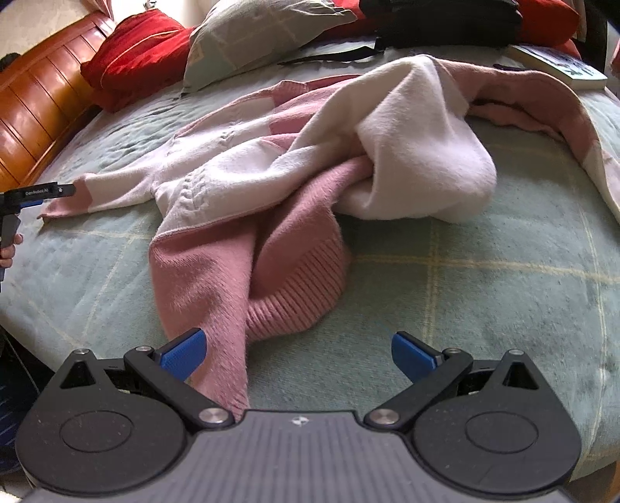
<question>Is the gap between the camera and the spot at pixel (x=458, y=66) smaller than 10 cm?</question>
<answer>No</answer>
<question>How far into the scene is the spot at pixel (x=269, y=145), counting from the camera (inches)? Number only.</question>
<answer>9.8</answer>
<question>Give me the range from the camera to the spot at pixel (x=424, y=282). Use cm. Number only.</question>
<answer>18.6</answer>
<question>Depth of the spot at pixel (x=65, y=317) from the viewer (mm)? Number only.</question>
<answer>268</answer>
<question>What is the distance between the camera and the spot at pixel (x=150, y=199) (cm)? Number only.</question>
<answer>33.3</answer>
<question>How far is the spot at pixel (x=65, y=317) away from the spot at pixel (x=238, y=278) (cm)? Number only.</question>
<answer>27.4</answer>
